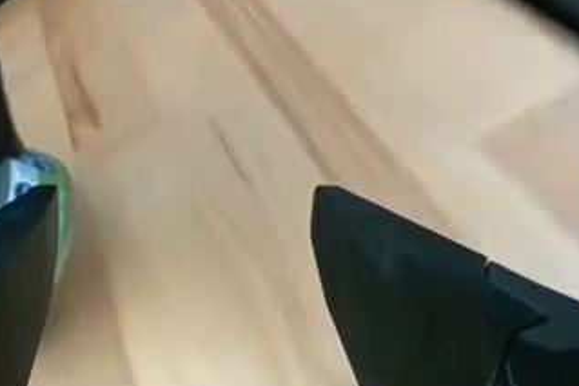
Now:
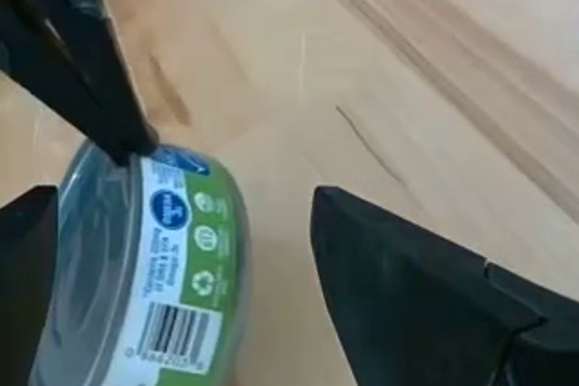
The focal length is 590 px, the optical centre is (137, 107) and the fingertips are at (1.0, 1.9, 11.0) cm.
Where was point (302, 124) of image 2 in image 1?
[184, 132]
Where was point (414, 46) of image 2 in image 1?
[270, 77]
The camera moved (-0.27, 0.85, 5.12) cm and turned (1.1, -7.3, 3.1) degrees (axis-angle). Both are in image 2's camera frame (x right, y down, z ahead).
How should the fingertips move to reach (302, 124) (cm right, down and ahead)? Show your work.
Match in image 1: (184, 132)
Lens distortion: small
With the camera's turn undone = (184, 132) rotated by (-1.1, 7.3, -3.1) degrees = (263, 139)
Shift in x = 263 - 302 = -39 px
Pixels from centre = 263 - 137 = 126 px
Depth = (focal length · move right - pixels from centre · move ahead) / shift = (590 · (-0.27) - 126 · 5.12) / (-39) = (-159.3 - 645.12) / (-39) = -804.42 / (-39) = 20.6 cm
Right of the camera = (x - centre x) · depth / focal length = (302 - 137) · 20.6 / 590 = 5.8 cm
Down from the camera = (y - centre y) · depth / focal length = (124 - 107) · 20.6 / 590 = 0.6 cm
Offset = (right, down, depth) - fingertips = (5.8, 0.6, 20.6) - (1.0, 1.9, 11.0) = (4.8, -1.3, 9.6) cm
Is that point where the fingertips would close? no
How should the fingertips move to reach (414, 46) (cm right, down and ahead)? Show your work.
Match in image 1: (270, 77)
Lens distortion: small
With the camera's turn undone = (270, 77) rotated by (-1.1, 7.3, -3.1) degrees = (350, 78)
Shift in x = 350 - 414 = -64 px
Pixels from centre = 350 - 137 = 213 px
Depth = (focal length · move right - pixels from centre · move ahead) / shift = (590 · (-0.27) - 213 · 5.12) / (-64) = (-159.3 - 1090.56) / (-64) = -1249.86 / (-64) = 19.5 cm
Right of the camera = (x - centre x) · depth / focal length = (414 - 137) · 19.5 / 590 = 9.2 cm
Down from the camera = (y - centre y) · depth / focal length = (46 - 107) · 19.5 / 590 = -2.0 cm
Offset = (right, down, depth) - fingertips = (9.2, -2.0, 19.5) - (1.0, 1.9, 11.0) = (8.2, -3.9, 8.5) cm
Is that point where the fingertips would close? no
